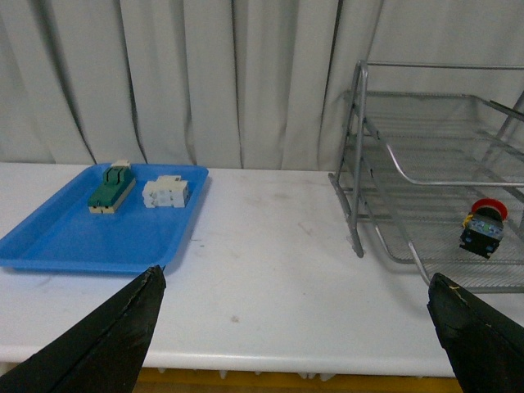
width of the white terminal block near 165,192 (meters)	0.085
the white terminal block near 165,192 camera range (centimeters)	60.6
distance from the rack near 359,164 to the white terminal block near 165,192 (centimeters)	34.7
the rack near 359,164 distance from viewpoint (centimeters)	50.4
